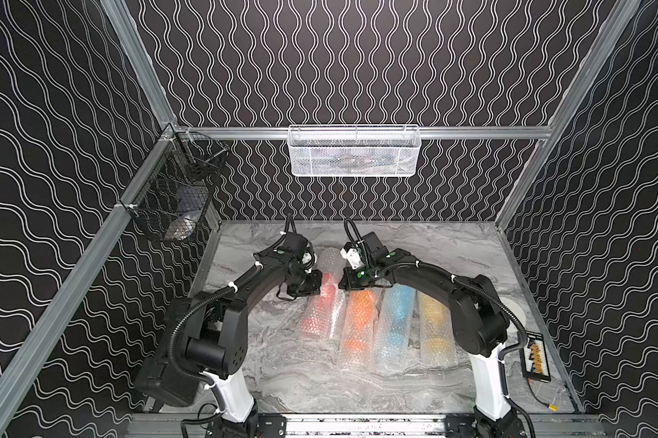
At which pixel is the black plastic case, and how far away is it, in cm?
(165, 380), 66.7 cm
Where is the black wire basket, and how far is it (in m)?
(170, 197), 0.952 m
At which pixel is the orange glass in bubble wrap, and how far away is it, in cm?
(357, 351), 81.1 cm
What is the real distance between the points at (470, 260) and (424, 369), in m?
0.463
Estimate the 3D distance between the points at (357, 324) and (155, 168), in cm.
70.6
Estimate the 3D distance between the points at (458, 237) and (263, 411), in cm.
91.3
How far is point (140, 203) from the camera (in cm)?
76.1
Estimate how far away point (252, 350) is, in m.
0.899
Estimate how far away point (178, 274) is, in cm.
100.8
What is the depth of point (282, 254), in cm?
69.2
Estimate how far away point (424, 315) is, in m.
0.896
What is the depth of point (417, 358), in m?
0.883
